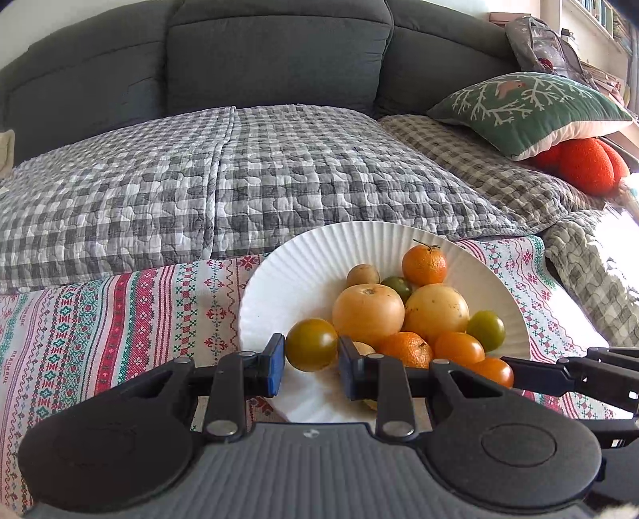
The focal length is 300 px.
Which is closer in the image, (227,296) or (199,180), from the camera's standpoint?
(227,296)

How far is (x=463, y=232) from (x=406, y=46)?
0.65 metres

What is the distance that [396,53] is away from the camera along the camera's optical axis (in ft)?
2.01

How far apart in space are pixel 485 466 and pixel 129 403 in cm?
8.4

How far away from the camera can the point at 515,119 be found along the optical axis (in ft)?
1.17

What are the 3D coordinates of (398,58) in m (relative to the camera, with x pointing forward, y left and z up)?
(0.619, -0.235, 0.576)

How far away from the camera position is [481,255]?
0.27 meters

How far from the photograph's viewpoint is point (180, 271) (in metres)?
0.26

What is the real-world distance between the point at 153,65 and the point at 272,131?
46.3 cm

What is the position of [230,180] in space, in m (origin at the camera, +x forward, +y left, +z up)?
(0.302, 0.086, 0.100)

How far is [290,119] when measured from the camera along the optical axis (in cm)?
55.8

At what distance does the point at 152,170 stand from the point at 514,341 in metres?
0.39

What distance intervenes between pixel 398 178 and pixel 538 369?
25.5 cm

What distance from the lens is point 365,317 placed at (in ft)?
0.62

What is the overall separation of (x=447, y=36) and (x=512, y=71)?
0.815ft

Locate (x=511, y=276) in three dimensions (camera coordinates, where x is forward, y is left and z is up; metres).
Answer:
(0.276, -0.222, -0.004)

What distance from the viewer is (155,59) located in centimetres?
55.5

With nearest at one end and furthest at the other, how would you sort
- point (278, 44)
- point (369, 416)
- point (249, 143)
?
point (369, 416)
point (249, 143)
point (278, 44)

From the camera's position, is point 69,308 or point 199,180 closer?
point 69,308

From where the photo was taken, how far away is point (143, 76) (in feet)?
1.84

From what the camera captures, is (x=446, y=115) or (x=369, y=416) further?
(x=446, y=115)

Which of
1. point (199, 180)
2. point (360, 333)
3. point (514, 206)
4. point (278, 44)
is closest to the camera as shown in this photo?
point (360, 333)

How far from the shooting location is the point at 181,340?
21.0 cm
